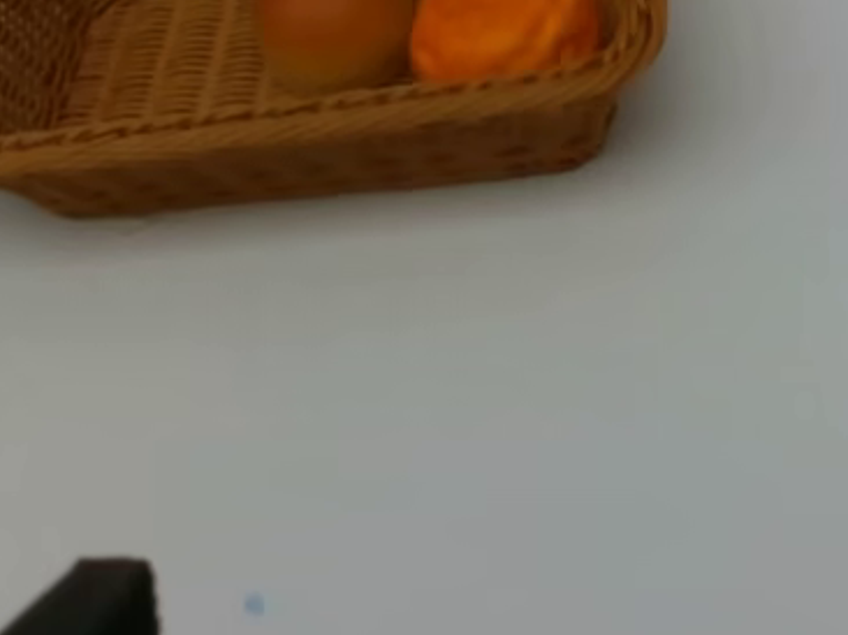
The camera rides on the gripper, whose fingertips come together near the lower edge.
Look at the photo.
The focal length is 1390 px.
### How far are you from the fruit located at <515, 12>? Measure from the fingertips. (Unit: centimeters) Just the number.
41.4

